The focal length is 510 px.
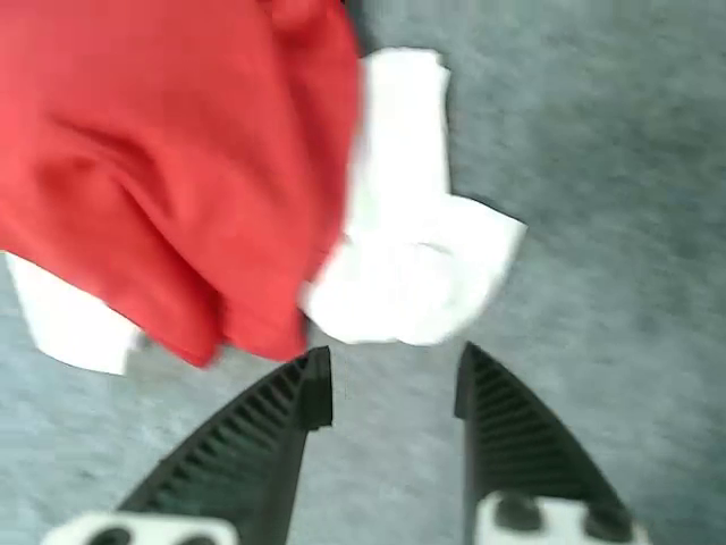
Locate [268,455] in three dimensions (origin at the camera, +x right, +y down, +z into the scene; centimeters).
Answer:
(-1.7, 3.3, 9.3)

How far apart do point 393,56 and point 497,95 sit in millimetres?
52

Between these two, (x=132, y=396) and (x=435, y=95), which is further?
(x=132, y=396)

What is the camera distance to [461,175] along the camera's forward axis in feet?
0.81

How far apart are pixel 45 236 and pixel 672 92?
0.847 ft

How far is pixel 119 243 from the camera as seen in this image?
0.619 feet

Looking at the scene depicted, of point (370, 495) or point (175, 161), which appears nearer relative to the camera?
point (175, 161)

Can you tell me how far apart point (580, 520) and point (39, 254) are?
194 millimetres

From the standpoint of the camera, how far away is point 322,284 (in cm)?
23.7

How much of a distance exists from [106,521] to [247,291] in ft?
0.49

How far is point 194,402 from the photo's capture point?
292 mm

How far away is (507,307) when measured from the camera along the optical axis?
24.5cm

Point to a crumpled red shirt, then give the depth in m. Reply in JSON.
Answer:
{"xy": [170, 170], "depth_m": 0.178}

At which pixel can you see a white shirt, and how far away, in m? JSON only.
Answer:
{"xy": [414, 262], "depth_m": 0.237}

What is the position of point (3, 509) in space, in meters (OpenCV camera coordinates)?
(-0.233, 0.154, 0.331)

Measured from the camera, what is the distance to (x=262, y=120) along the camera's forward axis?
0.19 metres

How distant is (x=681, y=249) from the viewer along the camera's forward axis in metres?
0.23

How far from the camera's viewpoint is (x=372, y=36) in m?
0.25

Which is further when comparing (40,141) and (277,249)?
(277,249)
